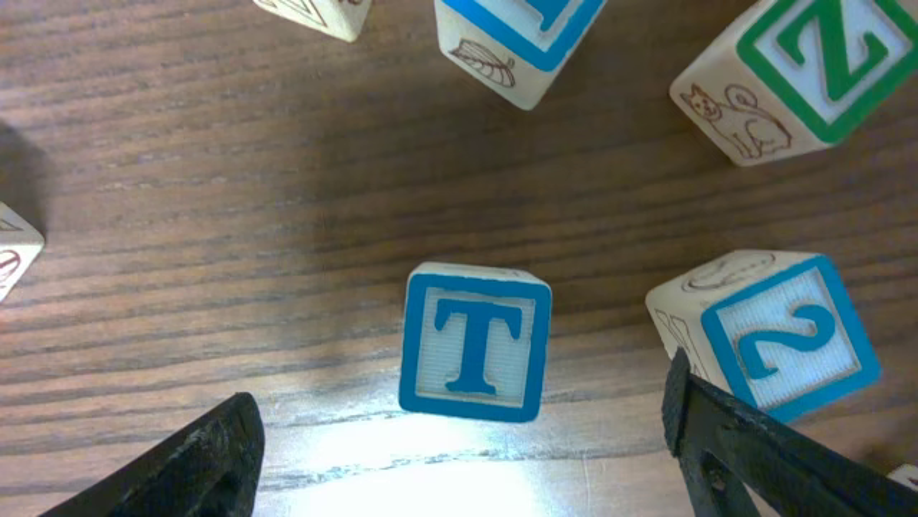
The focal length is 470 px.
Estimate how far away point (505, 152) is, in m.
0.12
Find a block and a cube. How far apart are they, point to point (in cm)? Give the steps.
Block: pixel (476, 308), depth ≈ 9.6 cm
Cube: pixel (756, 313), depth ≈ 9.6 cm
Offset across the image ≈ 5.8 cm
Depth offset = 9.6 - 9.6 = 0.0 cm
Total distance = √(offset across the image² + depth offset²) = √(5.8² + 0.0²) = 5.8 cm
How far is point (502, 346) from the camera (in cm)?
9.6
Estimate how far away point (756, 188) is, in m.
0.12
